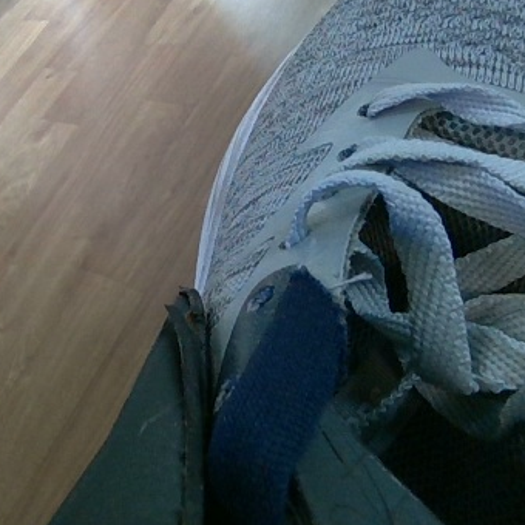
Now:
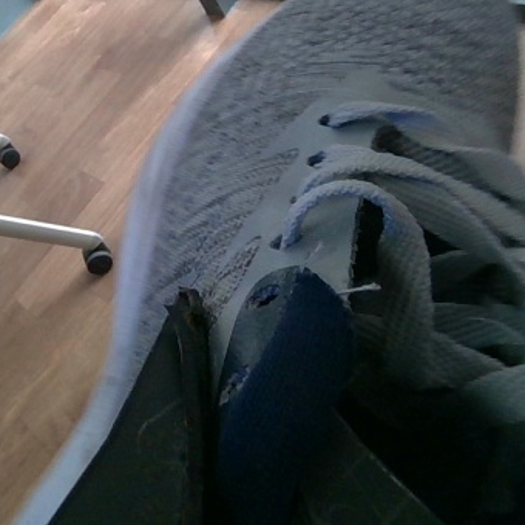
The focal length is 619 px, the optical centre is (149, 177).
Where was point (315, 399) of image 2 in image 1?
on the gripper
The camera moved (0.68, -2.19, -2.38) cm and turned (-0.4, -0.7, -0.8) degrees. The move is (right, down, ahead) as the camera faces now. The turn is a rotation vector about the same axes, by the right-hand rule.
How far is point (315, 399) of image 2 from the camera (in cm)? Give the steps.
Same point in image 1: it moves with the camera, so can't triangulate
Estimated depth ~ 6.3 cm
